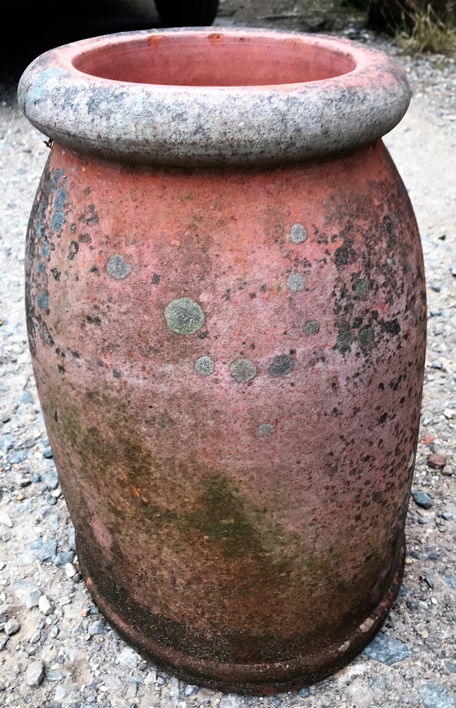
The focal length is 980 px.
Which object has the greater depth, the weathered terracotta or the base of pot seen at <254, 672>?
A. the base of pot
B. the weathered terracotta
A
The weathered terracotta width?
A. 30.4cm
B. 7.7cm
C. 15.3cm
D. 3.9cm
A
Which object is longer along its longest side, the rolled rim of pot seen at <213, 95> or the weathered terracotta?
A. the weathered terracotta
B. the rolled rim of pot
A
